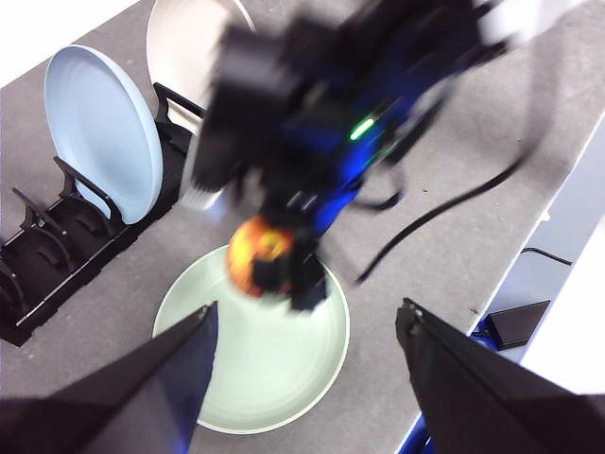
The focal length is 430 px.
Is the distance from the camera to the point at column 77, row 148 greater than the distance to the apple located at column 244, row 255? yes
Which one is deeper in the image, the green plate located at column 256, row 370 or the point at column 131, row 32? the point at column 131, row 32
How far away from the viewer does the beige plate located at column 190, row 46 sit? ~0.562 metres
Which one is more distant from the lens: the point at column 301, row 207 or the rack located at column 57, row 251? the rack located at column 57, row 251
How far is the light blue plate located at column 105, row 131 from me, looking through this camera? ~0.510 metres
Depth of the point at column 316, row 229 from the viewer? ~0.291 metres
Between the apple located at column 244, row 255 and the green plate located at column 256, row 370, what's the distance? ~0.181 metres
